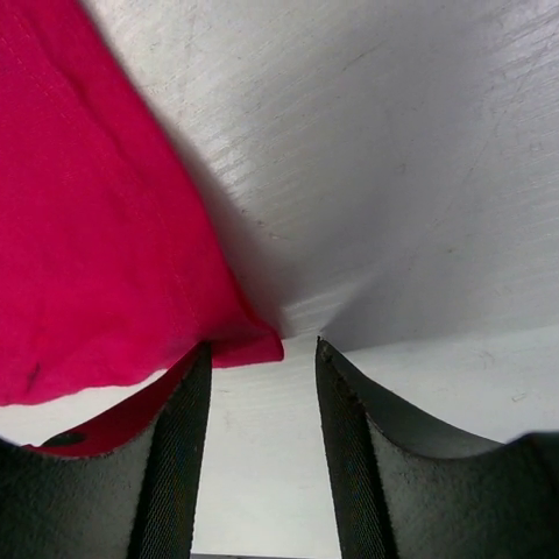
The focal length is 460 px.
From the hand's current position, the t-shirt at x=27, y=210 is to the left.
